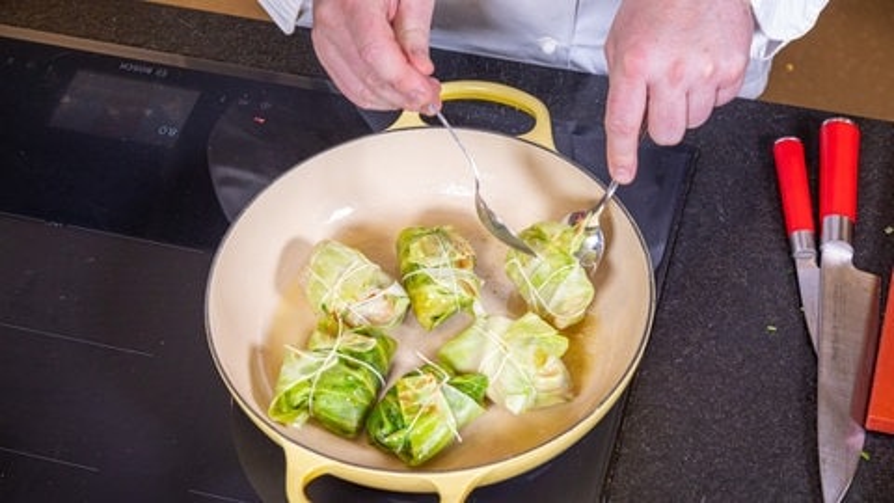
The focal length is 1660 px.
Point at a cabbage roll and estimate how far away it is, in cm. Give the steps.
Position in the image: (513, 360)
Endpoints: (453, 338), (570, 382)
Size in pixels = sqrt((570 - 453)**2 + (382 - 338)**2) = 125 px
True size ~ 8.4 cm
Depth = focal length * true size / size in pixels = 1660 * 8.4 / 125 = 111.6 cm
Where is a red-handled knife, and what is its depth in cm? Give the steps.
Position in the image: (799, 224)
Endpoints: (786, 136), (816, 347)
Size in pixels = sqrt((816 - 786)**2 + (347 - 136)**2) = 213 px
True size ~ 15.2 cm
Depth = focal length * true size / size in pixels = 1660 * 15.2 / 213 = 118.5 cm
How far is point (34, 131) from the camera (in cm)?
134.6
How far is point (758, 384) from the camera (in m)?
1.119
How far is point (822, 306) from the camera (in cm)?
113.4
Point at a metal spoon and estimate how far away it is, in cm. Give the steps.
Position in the image: (483, 205)
Endpoints: (438, 112), (528, 254)
Size in pixels = sqrt((528 - 438)**2 + (254 - 112)**2) = 168 px
True size ~ 12.2 cm
Depth = focal length * true size / size in pixels = 1660 * 12.2 / 168 = 120.5 cm
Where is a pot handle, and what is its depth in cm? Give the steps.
Position in the image: (494, 97)
Endpoints: (403, 112), (548, 114)
Size in pixels = sqrt((548 - 403)**2 + (114 - 112)**2) = 145 px
True size ~ 10.8 cm
Depth = focal length * true size / size in pixels = 1660 * 10.8 / 145 = 123.6 cm
